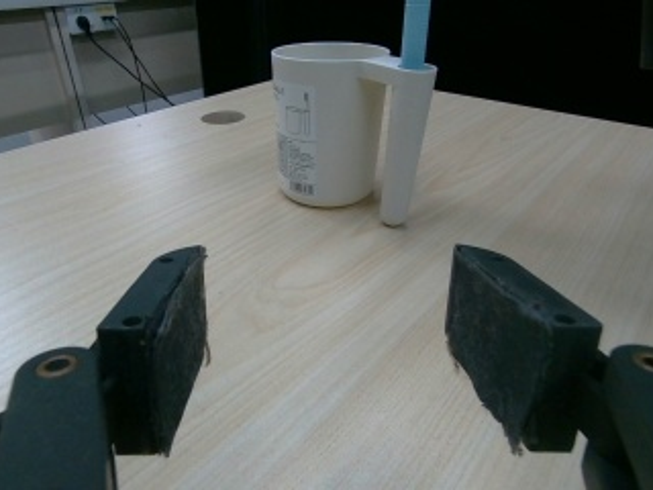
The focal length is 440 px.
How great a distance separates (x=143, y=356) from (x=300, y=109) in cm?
22.4

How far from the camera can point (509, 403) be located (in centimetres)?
8.0

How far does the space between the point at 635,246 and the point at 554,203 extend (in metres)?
0.06

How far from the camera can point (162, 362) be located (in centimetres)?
7.1

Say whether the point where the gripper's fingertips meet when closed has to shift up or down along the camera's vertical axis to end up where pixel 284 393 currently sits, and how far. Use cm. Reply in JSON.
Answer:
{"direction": "down", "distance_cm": 5.2}

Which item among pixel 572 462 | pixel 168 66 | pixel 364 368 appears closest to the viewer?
pixel 572 462

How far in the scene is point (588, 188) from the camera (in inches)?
13.70

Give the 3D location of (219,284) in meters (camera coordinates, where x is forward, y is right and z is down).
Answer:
(0.233, -0.057, 0.021)

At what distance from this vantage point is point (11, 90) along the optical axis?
1.24m

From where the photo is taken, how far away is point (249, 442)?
6.24 inches

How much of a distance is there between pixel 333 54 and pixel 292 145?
3.10 inches

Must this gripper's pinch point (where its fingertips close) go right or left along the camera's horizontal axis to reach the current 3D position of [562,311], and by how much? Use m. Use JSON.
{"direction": "right", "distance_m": 0.037}

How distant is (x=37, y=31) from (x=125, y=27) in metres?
0.25

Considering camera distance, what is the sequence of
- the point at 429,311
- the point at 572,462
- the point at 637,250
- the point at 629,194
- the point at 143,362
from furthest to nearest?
1. the point at 629,194
2. the point at 637,250
3. the point at 429,311
4. the point at 572,462
5. the point at 143,362

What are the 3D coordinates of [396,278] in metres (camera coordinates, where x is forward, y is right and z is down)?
(0.244, 0.038, 0.018)

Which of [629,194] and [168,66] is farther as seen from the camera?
[168,66]

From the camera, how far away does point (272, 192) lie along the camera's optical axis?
1.070 ft

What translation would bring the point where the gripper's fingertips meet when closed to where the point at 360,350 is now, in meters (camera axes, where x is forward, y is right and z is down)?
(0.085, 0.014, 0.039)

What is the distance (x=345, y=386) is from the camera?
0.18m

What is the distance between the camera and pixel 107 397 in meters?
0.07

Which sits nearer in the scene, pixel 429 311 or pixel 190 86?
pixel 429 311

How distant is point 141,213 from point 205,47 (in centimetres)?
120.0

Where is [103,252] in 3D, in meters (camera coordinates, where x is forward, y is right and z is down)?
(0.254, -0.133, 0.004)

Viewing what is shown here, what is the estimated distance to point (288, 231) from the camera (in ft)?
0.92

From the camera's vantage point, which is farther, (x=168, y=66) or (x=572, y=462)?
(x=168, y=66)

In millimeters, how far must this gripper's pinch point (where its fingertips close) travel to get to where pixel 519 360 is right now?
50

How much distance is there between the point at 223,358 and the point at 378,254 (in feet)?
0.37
